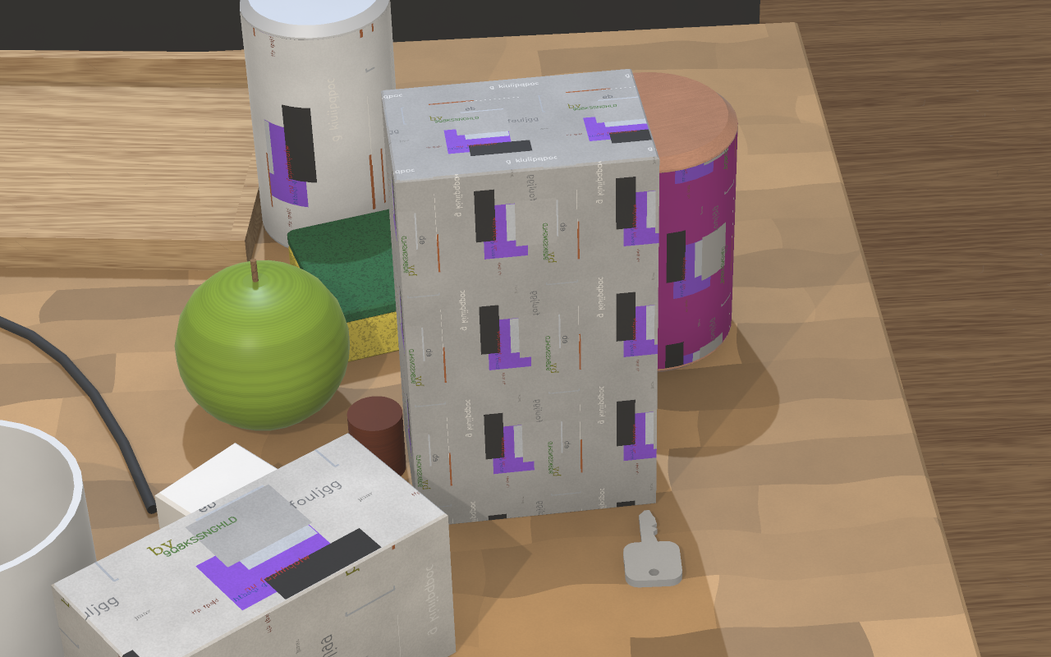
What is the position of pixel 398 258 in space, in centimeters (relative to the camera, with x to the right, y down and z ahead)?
(-4.7, -2.6, 91.0)

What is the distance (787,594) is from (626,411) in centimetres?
9.4

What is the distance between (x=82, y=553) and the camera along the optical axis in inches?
34.47

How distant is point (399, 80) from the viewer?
125.1 cm

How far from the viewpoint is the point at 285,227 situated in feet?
3.676

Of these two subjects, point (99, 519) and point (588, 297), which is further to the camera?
point (99, 519)

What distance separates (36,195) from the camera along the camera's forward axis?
116.8 cm

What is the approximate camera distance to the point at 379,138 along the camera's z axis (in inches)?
43.25

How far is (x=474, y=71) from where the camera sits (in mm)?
1255

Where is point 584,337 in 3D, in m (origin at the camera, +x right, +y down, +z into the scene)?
(0.022, 0.003, 0.929)

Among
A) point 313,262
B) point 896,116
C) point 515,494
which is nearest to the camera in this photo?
point 515,494

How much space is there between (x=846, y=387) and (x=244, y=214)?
28.9 centimetres

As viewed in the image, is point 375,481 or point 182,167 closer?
point 375,481

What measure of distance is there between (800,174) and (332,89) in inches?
9.48

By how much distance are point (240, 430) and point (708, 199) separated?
217mm

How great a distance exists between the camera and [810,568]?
95.2 centimetres

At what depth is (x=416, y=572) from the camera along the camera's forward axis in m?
0.882
